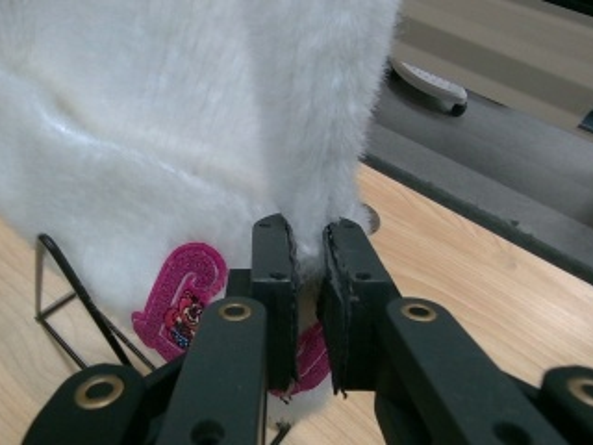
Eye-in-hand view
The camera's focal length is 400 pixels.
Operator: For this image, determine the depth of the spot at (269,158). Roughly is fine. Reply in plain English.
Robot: Depth: 0.11 m.
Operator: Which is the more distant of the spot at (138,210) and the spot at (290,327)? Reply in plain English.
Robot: The spot at (138,210).
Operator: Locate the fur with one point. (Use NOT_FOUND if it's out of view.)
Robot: (156,139)
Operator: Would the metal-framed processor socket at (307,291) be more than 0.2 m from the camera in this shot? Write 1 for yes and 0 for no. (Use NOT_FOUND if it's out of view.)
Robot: NOT_FOUND
